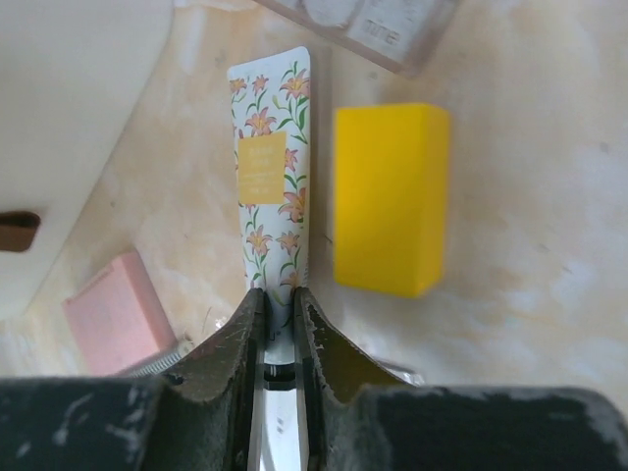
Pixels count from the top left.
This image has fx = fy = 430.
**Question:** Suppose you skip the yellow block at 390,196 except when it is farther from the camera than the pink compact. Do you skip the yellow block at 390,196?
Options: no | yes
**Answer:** yes

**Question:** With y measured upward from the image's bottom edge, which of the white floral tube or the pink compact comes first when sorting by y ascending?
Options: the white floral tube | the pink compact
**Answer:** the pink compact

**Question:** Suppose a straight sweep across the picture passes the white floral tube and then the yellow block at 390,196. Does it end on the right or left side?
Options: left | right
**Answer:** right

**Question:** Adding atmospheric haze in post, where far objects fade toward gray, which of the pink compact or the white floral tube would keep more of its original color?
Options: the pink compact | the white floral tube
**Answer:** the white floral tube

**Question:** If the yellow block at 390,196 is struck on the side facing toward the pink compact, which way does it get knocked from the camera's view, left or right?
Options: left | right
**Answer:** right

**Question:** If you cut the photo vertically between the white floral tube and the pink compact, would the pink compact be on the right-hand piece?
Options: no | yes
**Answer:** no

